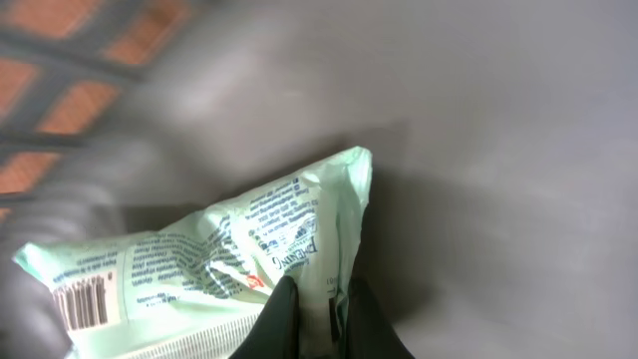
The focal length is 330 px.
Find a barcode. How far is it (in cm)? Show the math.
Location: (83, 297)
Endpoints: (82, 279), (93, 326)
Size in pixels = sqrt((93 - 82)^2 + (326 - 279)^2) = 48 px
Real size ≈ 1.7 cm
Distance = focal length * real size / size in pixels = 330 * 1.7 / 48 = 11.7 cm
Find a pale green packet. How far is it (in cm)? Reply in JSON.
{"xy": [162, 292], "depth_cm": 10.5}
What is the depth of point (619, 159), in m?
0.088
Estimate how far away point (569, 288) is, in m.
0.096
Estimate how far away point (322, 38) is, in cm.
10.5
